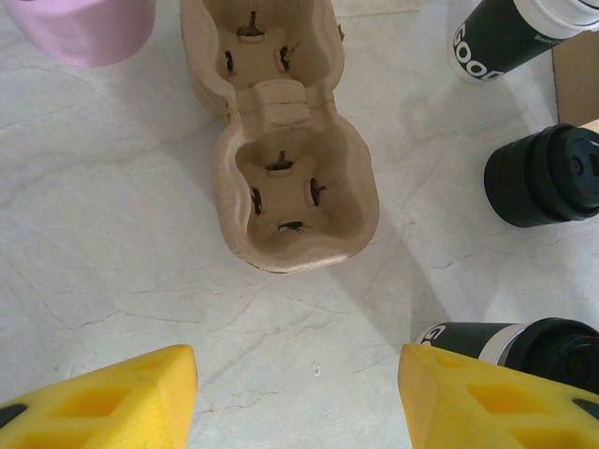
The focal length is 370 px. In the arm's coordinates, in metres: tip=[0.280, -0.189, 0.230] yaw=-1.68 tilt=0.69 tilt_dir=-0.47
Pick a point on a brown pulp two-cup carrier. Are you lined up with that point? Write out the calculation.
Brown pulp two-cup carrier: pixel (281, 158)
Spot straight below the gripper: (222, 318)
Gap right in the image ~ 0.036 m
Gap up in the image ~ 0.117 m
Image right, in the arm's axes = (cos(yaw), sin(yaw)) = (cos(-1.68), sin(-1.68)) = (-0.109, -0.994)
Image up, in the arm's axes = (-sin(yaw), cos(yaw)) = (0.994, -0.109)
Move = gap right * image right + gap up * image up = 0.036 * (-0.109, -0.994) + 0.117 * (0.994, -0.109) = (0.112, -0.049) m
Target = tip + move = (0.280, -0.189) + (0.112, -0.049) = (0.392, -0.238) m
Length of the move = sqrt(0.112**2 + (-0.049)**2) = 0.122 m
Lined up (within 0.02 m)? 0.122 >= 0.02, so no
